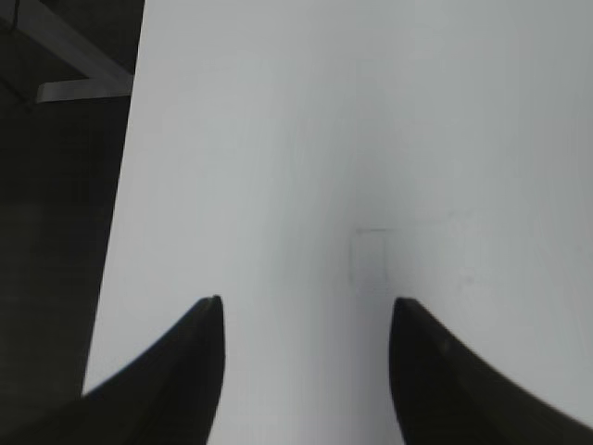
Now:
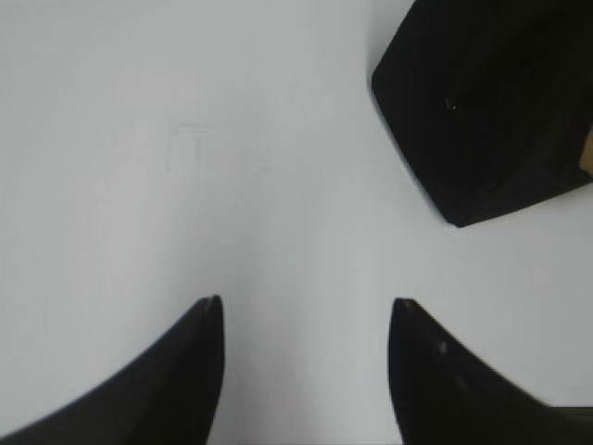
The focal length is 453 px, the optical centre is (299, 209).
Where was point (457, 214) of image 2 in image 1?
out of view
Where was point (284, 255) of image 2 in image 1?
hidden
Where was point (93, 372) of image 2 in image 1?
out of view
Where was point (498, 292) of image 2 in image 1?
out of view
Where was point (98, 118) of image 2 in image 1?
[248, 244]
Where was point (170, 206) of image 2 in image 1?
[337, 357]
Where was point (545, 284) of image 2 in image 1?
out of view
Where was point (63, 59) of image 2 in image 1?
[204, 172]
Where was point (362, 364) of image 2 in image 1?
out of view
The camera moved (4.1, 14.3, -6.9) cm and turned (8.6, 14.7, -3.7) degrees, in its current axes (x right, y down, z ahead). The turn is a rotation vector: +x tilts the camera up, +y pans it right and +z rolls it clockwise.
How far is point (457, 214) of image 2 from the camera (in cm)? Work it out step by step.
Same point in image 1: out of view, so can't triangulate
Estimated depth: about 32.4 cm
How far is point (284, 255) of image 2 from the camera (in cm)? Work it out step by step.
Same point in image 1: hidden, so can't triangulate
Estimated depth: about 33.4 cm
